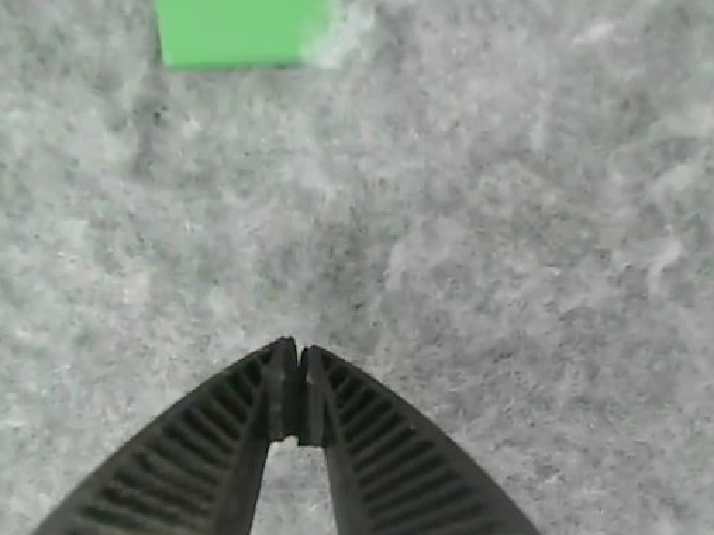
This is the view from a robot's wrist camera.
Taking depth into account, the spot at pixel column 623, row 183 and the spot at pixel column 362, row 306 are 2.6 in apart.
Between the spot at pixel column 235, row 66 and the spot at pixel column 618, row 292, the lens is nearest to the spot at pixel column 235, row 66.
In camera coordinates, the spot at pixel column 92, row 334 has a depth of 5.4 in.
